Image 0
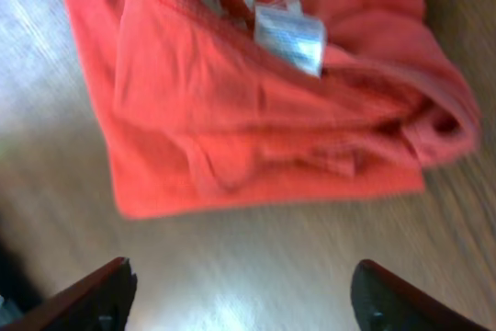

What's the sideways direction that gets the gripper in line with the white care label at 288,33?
right

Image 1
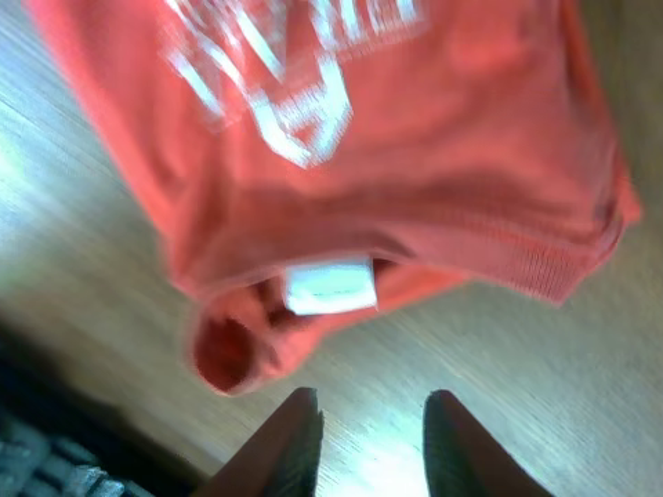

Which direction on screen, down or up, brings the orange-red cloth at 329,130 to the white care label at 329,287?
down

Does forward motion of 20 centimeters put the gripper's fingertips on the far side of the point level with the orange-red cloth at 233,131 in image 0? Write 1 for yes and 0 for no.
1

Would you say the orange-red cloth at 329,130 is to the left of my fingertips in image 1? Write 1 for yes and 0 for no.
1

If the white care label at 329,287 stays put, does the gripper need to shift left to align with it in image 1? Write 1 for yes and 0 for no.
1

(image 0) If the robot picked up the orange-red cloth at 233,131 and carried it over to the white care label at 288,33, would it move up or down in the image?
up

